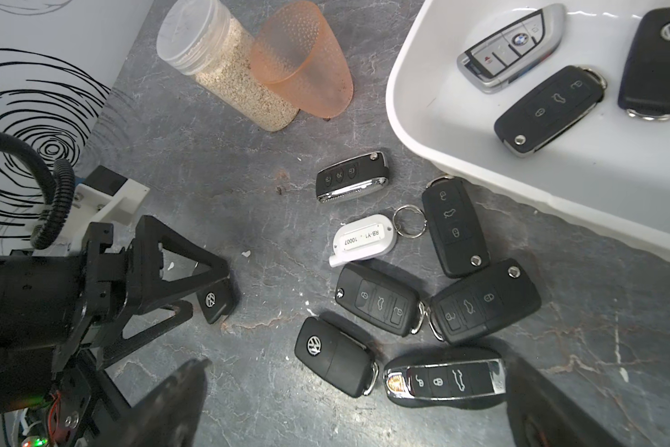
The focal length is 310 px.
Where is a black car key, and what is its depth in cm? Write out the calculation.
Position in the image: (564, 98)
Endpoints: (535, 87), (567, 128)
Apparent size = sqrt((567 - 535)^2 + (128 - 87)^2) = 52 px
Physical size: about 3.4 cm
Distance from the camera = focal length * physical size / apparent size = 310 * 3.4 / 52 = 20.3 cm
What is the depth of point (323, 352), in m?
0.230
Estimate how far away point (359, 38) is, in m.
0.325
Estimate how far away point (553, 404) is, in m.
0.073
